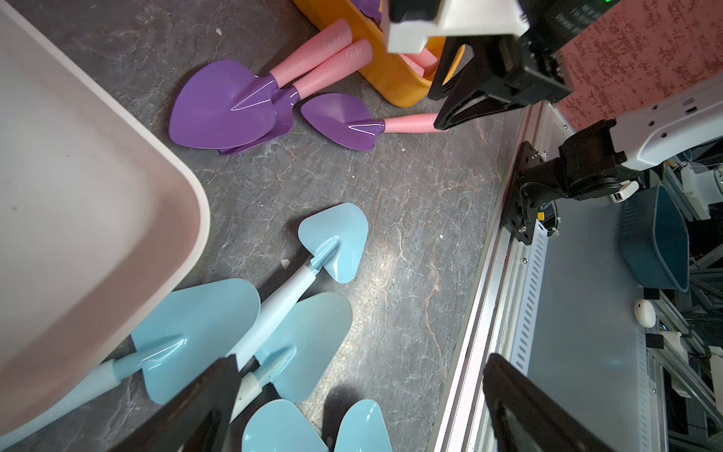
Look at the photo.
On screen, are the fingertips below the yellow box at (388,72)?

yes

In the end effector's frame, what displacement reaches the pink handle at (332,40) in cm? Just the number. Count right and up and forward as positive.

(-2.8, 13.1, 26.8)

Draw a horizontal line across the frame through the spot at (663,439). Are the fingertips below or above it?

above

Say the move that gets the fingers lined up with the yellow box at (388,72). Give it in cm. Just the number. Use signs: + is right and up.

(3.7, 10.3)

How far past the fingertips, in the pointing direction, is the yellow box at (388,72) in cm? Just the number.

30.1

